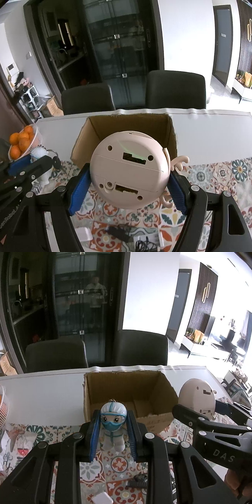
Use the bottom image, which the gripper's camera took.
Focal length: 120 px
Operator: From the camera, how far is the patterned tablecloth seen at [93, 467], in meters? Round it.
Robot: 0.26 meters
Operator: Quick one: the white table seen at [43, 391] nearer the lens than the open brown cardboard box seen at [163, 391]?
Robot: no
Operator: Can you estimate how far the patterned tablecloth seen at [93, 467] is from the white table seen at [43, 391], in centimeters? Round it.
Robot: 36 centimeters
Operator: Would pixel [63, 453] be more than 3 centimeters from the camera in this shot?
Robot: yes
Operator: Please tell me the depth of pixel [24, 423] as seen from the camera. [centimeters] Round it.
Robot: 29 centimeters
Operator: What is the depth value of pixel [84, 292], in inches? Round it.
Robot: 39 inches
